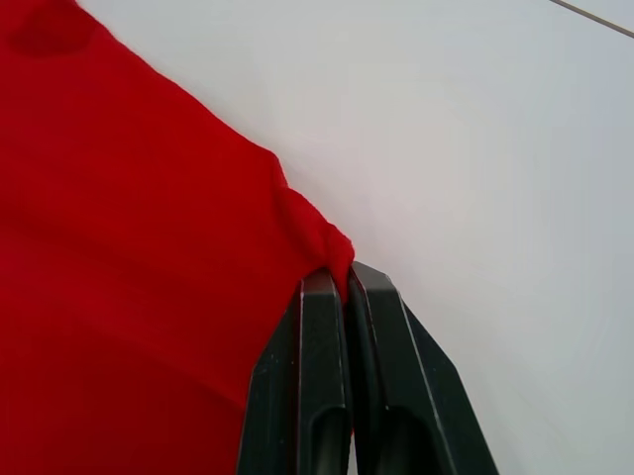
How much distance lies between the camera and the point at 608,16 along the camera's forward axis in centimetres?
17.1

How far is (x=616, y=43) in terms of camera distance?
16.4 centimetres

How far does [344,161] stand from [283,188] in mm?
26

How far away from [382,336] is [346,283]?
0.020m

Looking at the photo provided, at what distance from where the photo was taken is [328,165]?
0.134m

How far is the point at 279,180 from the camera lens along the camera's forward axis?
0.126 metres

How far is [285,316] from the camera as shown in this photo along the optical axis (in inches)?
2.84

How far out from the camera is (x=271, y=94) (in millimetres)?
153

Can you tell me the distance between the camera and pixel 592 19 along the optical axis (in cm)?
17.1

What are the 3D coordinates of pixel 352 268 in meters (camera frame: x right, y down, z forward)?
(0.007, 0.007, 0.084)

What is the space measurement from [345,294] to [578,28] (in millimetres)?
175

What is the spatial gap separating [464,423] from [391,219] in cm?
7.6

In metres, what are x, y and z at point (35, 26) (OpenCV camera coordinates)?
(-0.124, -0.092, 0.167)

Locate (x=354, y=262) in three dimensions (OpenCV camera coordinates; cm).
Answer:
(0.8, 0.6, 8.7)

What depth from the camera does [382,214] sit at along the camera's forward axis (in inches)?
4.93

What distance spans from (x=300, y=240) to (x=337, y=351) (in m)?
0.053

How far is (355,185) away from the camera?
0.427 feet
